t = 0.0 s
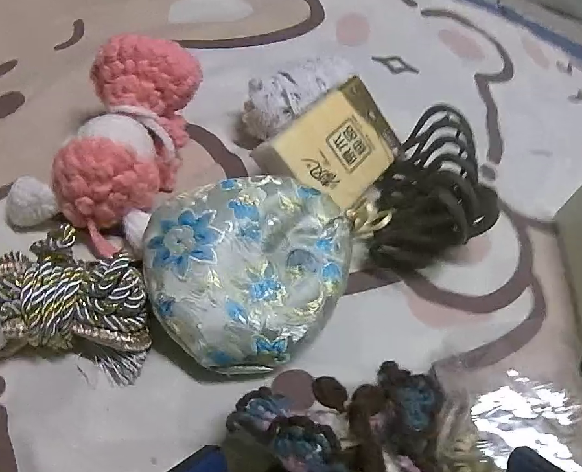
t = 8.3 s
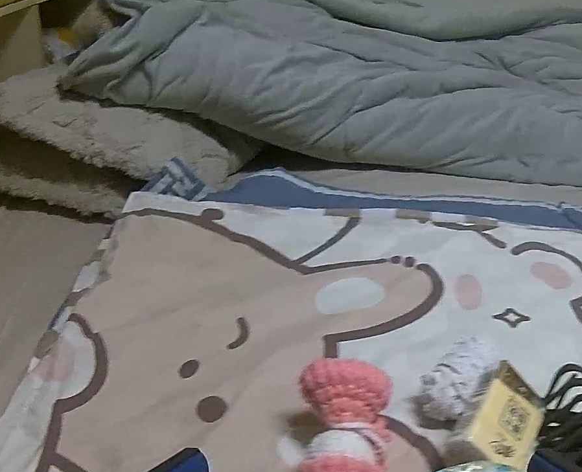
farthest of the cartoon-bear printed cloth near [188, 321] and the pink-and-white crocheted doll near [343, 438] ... the cartoon-bear printed cloth
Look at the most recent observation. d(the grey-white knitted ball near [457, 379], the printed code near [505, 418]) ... 4.9 cm
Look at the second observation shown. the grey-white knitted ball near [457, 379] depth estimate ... 32.2 cm
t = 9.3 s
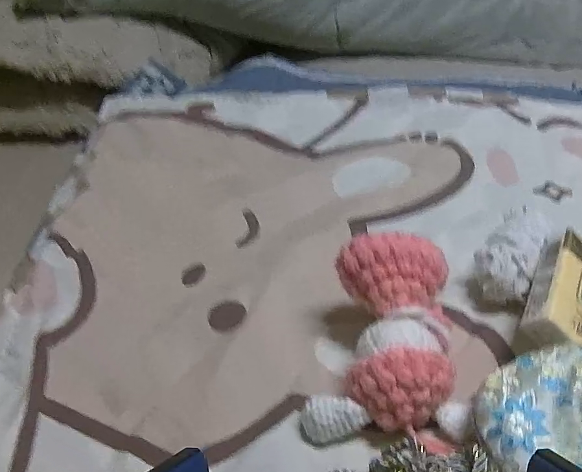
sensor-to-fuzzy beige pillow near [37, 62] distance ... 49.4 cm
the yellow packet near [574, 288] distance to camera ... 24.4 cm
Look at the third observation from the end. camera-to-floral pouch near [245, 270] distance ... 20.3 cm
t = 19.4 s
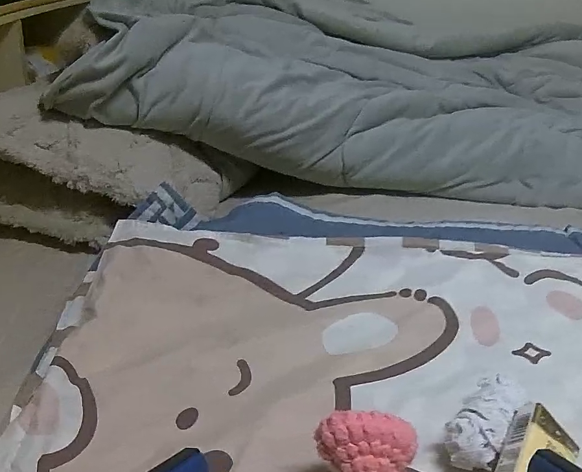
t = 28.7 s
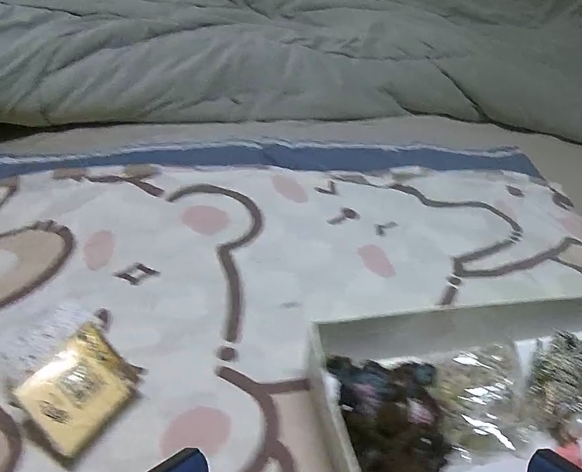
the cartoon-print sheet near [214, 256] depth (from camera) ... 43.0 cm
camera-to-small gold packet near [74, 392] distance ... 27.1 cm
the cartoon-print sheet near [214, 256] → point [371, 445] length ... 23.2 cm
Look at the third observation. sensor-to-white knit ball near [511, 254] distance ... 27.8 cm
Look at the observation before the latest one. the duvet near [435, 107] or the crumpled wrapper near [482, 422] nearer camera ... the crumpled wrapper
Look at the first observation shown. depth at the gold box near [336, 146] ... 24.9 cm
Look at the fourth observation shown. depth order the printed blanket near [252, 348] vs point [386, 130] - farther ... point [386, 130]
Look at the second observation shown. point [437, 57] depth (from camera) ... 82.8 cm
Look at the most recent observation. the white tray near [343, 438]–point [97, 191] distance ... 35.9 cm
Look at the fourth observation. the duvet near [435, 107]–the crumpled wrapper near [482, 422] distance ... 53.5 cm
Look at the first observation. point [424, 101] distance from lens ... 34.4 cm
